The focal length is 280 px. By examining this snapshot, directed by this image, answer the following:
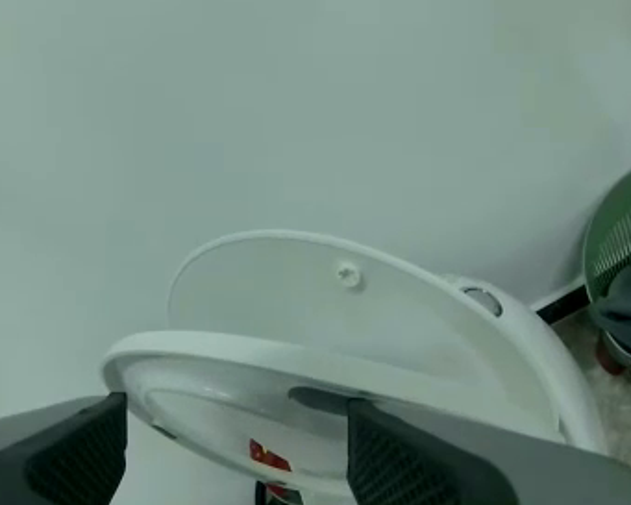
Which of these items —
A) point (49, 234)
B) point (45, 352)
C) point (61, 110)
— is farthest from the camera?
point (49, 234)

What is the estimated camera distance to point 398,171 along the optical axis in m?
0.48

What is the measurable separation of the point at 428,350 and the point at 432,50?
386 millimetres

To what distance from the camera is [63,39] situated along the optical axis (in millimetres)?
301

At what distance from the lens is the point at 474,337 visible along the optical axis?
177mm

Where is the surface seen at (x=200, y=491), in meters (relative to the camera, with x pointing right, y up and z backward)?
(-0.282, -0.697, -0.607)

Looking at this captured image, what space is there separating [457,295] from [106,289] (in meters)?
0.95

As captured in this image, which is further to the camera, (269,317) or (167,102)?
(167,102)

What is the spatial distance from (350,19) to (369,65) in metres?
0.07

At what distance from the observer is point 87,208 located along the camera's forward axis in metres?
0.56

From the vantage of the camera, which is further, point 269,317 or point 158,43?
point 158,43

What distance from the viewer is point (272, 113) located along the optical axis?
42.3 cm

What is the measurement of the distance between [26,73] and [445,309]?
2.590 feet

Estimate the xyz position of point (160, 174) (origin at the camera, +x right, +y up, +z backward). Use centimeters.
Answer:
(-30.9, 16.6, -50.1)

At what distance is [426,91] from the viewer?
39.0 centimetres

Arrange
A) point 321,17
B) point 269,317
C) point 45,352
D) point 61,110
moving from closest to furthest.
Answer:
1. point 269,317
2. point 321,17
3. point 61,110
4. point 45,352

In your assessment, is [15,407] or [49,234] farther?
[49,234]

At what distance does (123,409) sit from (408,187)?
506 millimetres

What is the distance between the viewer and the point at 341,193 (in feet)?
1.68

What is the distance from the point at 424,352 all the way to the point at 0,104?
3.056ft

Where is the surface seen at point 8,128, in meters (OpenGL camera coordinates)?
(-0.737, 0.339, -0.396)

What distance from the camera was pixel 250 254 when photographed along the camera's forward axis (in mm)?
196

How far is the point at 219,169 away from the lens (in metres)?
0.49
